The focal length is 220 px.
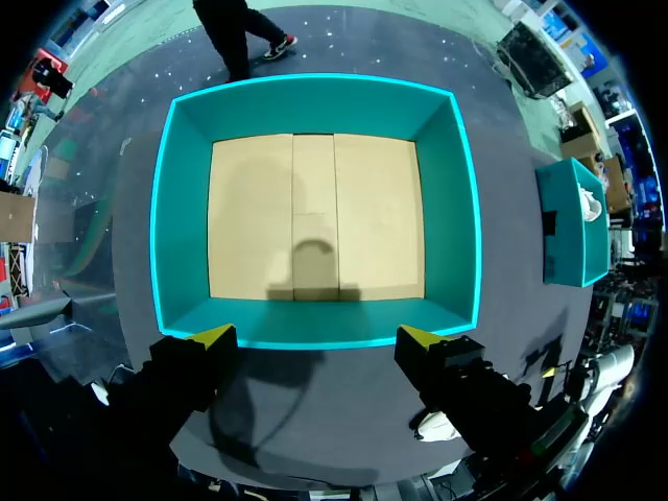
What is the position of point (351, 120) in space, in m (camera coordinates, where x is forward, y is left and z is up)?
(0.290, -0.038, 0.194)

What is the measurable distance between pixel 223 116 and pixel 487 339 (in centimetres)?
63.9

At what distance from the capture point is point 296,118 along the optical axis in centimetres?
28.3

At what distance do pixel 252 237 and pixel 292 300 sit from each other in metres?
0.12

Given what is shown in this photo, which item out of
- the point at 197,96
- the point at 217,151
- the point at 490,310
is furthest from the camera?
the point at 490,310

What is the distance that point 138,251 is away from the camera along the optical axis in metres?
0.32

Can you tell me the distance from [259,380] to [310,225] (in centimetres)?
28.8

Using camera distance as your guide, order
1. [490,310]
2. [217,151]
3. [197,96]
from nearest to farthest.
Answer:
[197,96], [217,151], [490,310]

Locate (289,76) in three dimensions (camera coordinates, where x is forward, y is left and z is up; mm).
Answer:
(197, 42, 201)

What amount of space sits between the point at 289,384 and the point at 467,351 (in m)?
0.36

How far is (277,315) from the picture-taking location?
0.878 feet

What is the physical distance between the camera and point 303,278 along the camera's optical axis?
331 mm

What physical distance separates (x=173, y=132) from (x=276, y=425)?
53.7 cm

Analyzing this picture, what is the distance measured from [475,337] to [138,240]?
27.96 inches

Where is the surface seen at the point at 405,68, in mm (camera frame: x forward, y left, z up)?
(332, -171, 390)

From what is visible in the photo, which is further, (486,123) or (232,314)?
(486,123)

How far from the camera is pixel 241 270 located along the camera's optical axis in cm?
32.8

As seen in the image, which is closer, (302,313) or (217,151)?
(302,313)

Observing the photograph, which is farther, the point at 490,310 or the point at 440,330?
the point at 490,310

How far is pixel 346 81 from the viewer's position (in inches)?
8.07

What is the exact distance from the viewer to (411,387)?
1.145 feet

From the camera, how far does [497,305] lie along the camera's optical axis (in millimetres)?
353

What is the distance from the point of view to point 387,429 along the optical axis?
0.35 meters
